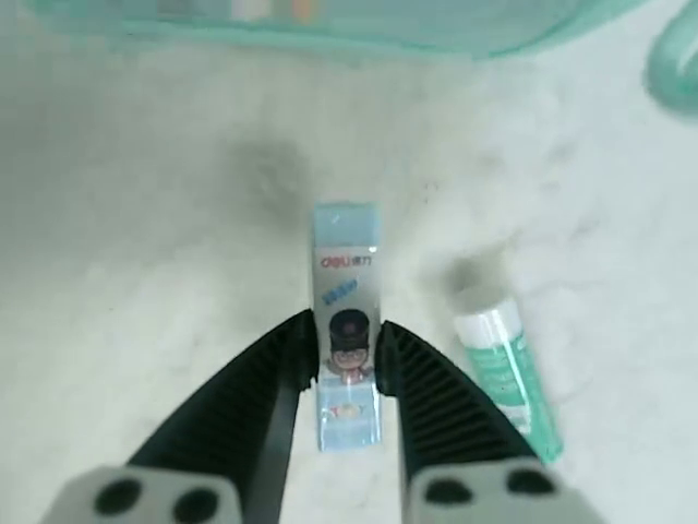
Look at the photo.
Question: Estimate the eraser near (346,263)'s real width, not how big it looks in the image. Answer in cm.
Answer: 1.7 centimetres

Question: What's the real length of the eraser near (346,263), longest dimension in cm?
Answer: 6.9 centimetres

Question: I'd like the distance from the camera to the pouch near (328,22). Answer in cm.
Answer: 14.5 centimetres

